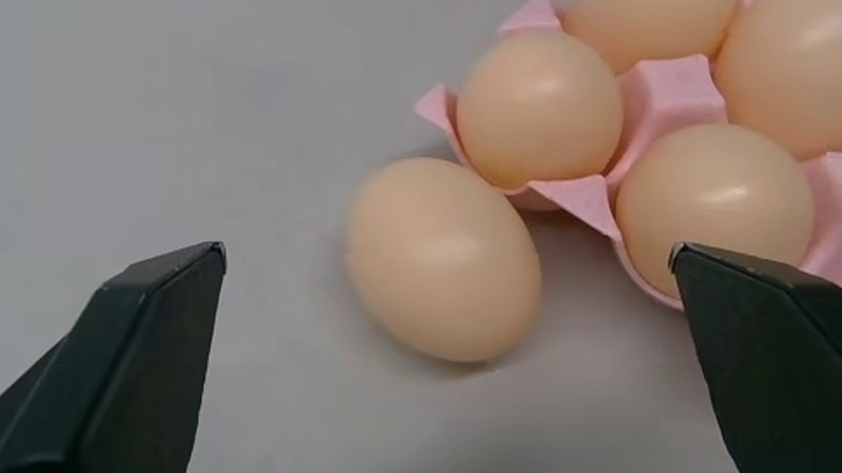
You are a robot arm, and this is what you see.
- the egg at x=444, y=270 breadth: 0.044 metres.
